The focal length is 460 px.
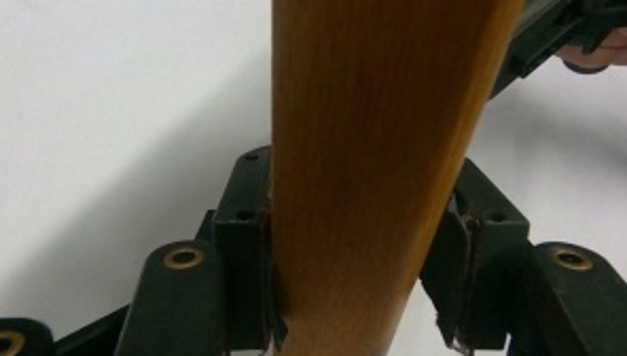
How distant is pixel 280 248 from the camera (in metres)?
0.074

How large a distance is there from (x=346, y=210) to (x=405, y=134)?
0.048 feet

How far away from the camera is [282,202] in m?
0.068

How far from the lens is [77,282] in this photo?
16.3 cm

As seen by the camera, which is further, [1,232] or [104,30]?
[104,30]

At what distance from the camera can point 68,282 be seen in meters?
0.162

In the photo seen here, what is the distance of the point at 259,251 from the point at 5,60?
21.9cm

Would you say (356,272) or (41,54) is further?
(41,54)

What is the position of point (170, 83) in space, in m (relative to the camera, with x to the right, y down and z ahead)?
(-0.076, -0.050, 0.241)

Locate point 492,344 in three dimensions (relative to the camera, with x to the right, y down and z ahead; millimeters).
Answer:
(31, 29, 80)

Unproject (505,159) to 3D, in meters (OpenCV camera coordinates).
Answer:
(0.111, -0.010, 0.266)

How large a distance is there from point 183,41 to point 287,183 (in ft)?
0.751

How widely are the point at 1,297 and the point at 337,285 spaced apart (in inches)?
5.41

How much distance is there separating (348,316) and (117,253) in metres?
0.125

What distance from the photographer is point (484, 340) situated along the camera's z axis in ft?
0.263

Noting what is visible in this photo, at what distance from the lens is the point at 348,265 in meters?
0.070

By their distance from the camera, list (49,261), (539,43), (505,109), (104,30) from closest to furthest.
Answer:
(539,43)
(49,261)
(104,30)
(505,109)

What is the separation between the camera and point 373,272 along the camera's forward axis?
0.070m

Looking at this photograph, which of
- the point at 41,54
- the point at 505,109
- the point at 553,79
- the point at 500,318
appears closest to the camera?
the point at 500,318

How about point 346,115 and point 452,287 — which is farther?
point 452,287

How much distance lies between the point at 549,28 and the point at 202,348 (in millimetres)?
139

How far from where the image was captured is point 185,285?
0.064 m

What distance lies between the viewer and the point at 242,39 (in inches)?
11.15
